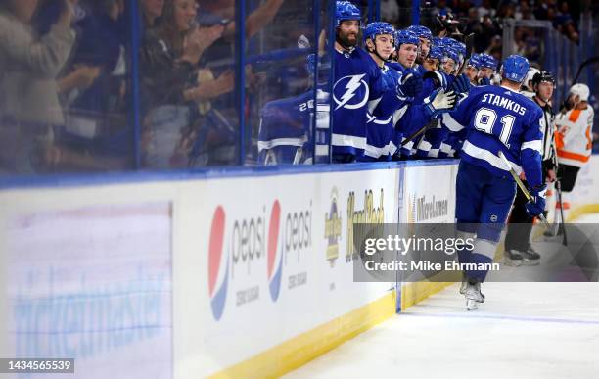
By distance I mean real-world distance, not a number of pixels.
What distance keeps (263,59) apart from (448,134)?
7648 millimetres

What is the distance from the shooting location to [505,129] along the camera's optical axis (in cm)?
1504

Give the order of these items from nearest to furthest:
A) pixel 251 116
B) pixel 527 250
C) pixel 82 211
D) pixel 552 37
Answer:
pixel 82 211 → pixel 251 116 → pixel 527 250 → pixel 552 37

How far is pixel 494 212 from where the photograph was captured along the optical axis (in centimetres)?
1521

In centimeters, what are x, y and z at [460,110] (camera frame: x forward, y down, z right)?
(1549, -51, 104)

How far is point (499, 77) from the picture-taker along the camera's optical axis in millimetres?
21847

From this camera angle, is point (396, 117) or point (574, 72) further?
point (574, 72)

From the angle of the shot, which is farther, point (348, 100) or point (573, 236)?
point (573, 236)

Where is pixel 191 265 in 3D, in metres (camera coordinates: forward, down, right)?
(8.59, 0.27, -0.39)

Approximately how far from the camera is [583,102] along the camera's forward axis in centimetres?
2519

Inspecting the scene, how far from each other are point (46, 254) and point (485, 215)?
28.1 feet

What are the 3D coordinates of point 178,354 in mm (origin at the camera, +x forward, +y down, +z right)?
(8350, 571, -420)

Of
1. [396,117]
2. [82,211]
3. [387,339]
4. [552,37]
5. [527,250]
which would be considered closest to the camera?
[82,211]

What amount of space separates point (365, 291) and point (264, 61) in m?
3.03

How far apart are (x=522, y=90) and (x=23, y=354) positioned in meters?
15.0

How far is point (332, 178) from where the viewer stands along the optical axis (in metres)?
11.9

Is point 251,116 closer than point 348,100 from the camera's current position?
Yes

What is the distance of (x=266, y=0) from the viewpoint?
10.4 meters

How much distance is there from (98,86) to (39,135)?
1.83 feet

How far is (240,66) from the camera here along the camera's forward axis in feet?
32.7

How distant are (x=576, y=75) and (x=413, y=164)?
13963 millimetres

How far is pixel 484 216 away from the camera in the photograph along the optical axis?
15.2 meters

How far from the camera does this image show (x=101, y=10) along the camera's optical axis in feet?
26.1
